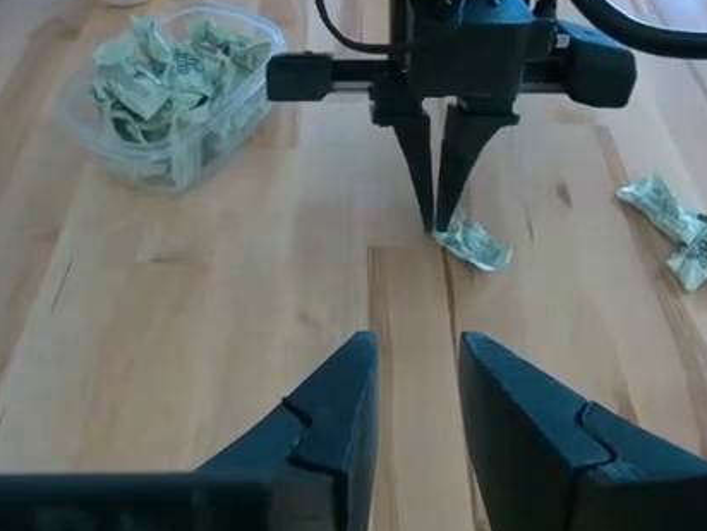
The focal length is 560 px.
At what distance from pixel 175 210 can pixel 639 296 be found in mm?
273

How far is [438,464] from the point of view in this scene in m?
0.25

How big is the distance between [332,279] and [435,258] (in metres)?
0.06

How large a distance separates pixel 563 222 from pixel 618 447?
11.63 inches

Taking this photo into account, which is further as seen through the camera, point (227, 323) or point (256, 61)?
point (256, 61)

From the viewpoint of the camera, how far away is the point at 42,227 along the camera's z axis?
13.00 inches

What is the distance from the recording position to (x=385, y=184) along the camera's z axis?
0.35m

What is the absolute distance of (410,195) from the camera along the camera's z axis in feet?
1.15

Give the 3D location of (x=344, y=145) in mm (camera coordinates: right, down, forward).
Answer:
(-6, -80, 375)

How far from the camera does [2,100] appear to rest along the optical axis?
0.39 meters

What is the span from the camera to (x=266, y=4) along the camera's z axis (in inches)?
18.64

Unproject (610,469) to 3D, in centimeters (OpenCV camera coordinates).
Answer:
(2.8, 2.2, 5.9)

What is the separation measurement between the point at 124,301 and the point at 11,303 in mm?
58

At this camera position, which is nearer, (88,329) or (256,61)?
(88,329)

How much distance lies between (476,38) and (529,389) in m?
0.18

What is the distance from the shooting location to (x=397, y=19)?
0.28 metres

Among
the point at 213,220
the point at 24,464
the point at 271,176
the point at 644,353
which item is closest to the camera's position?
the point at 24,464

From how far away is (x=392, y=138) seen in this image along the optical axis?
0.38 metres

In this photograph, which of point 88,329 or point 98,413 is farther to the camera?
point 88,329

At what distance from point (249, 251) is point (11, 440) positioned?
14.5cm

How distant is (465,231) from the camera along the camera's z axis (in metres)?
0.33

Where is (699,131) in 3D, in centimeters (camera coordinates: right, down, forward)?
(24.9, -9.7, 39.1)

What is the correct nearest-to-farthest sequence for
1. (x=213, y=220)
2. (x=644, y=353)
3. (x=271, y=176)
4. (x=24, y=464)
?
(x=24, y=464), (x=644, y=353), (x=213, y=220), (x=271, y=176)
